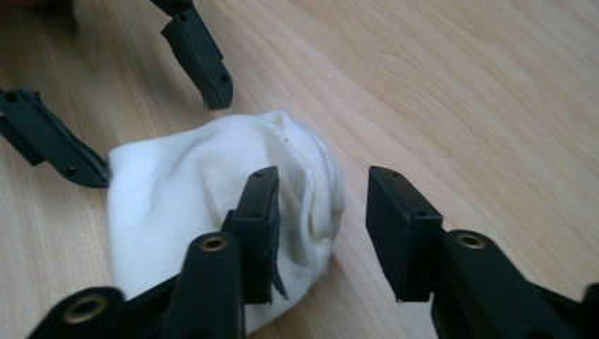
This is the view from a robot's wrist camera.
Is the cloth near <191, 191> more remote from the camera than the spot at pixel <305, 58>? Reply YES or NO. NO
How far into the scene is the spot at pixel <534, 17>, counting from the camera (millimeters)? 230 millimeters
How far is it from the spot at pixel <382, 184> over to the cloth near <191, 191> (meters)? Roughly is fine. 0.05 meters
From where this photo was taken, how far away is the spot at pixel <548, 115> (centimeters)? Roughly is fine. 18 centimeters
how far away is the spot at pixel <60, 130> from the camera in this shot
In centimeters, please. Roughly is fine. 10 centimeters
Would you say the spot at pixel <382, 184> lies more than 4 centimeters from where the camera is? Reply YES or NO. YES
